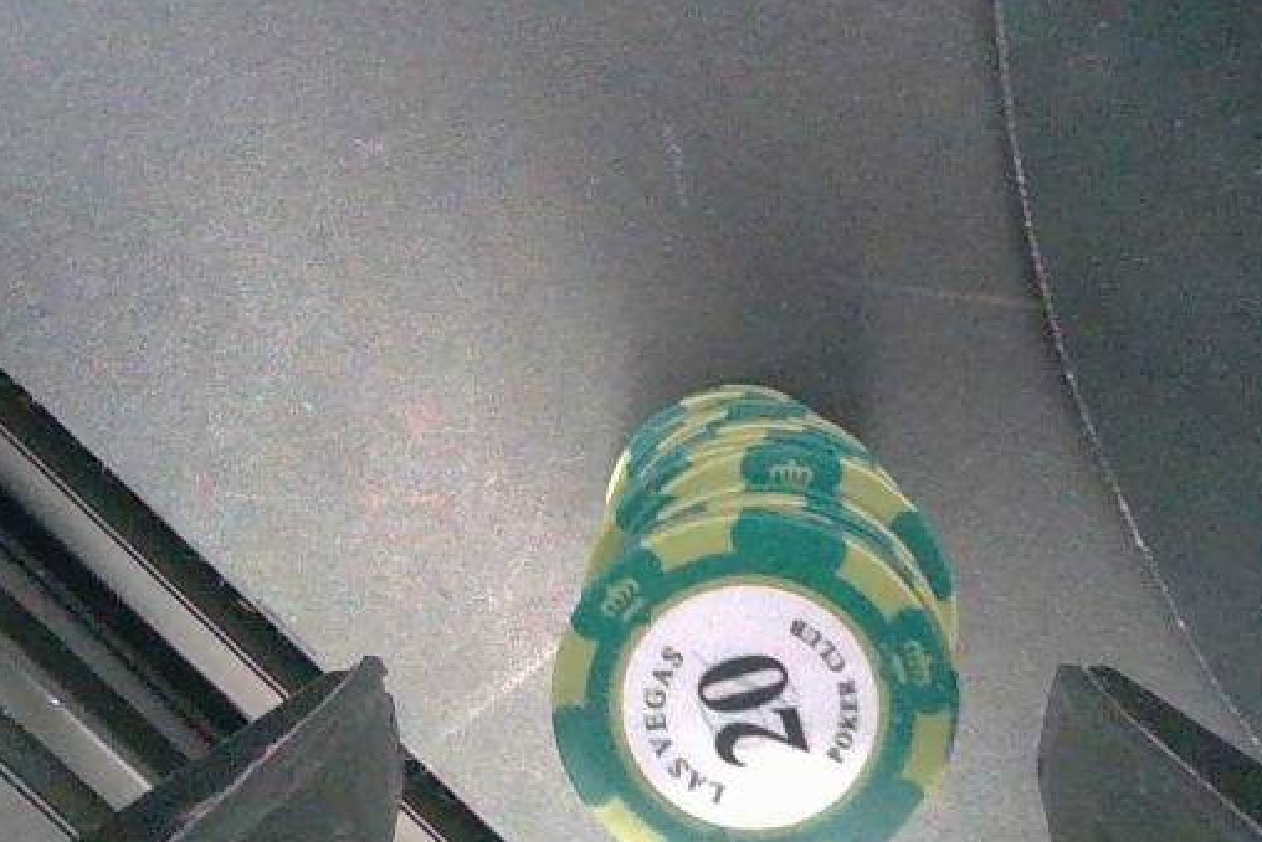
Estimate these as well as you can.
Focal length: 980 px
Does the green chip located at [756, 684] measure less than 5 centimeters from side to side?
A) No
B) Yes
B)

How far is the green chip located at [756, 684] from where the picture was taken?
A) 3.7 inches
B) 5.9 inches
A)

